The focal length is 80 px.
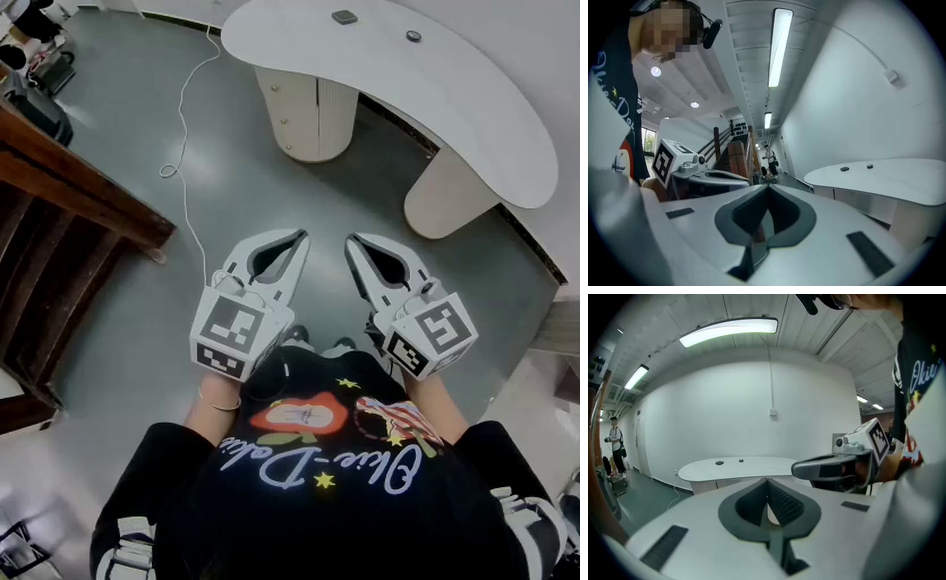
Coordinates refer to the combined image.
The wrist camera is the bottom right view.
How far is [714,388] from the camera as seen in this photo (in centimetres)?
102.3

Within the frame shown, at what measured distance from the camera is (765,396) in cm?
108.3

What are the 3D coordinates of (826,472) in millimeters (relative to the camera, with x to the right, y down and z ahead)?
(85, 51, 101)

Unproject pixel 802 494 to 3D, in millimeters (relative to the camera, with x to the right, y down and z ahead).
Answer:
(31, 51, 62)

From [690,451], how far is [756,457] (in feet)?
3.461

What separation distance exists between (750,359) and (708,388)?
31.50 inches

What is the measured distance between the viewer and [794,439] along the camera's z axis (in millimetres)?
1132

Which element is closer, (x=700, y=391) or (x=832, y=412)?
(x=700, y=391)

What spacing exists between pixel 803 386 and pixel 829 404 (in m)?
0.550

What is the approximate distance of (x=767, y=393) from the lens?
1.083 metres

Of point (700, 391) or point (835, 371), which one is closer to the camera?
point (700, 391)

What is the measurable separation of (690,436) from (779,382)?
1.555 m

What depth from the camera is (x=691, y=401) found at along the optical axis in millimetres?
1002

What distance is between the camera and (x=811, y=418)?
1.147 m

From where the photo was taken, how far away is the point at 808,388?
1129mm

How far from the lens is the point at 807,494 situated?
0.061 m
